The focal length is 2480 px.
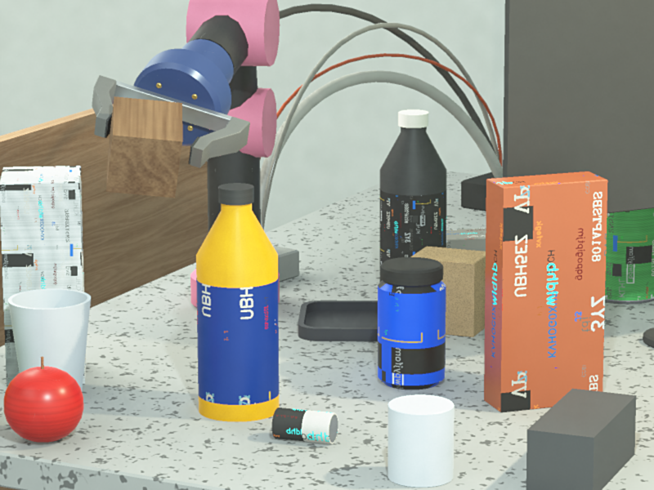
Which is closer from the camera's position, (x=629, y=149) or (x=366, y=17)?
(x=629, y=149)

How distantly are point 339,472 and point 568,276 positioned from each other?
29.0 cm

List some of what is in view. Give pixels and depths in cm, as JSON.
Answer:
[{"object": "bottle", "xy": [237, 314], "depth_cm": 208.8}]

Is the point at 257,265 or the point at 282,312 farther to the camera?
the point at 282,312

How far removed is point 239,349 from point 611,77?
412 mm

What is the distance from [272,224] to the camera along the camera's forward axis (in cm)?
598.8

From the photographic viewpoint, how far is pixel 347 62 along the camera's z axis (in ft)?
8.88

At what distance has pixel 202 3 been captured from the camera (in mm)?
2293

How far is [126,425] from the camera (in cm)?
210.1

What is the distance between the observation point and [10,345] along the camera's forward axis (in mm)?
2206

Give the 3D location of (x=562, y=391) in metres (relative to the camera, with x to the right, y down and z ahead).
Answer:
(0.205, 0.127, 2.147)

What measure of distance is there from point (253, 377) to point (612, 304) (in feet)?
1.72

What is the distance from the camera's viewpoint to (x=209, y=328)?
2100 mm

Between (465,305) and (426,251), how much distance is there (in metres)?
0.07

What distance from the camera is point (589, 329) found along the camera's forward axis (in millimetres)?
2142

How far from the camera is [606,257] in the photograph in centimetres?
248.3

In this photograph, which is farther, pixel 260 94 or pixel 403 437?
pixel 260 94

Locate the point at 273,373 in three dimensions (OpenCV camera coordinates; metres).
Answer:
(-0.046, 0.110, 2.119)
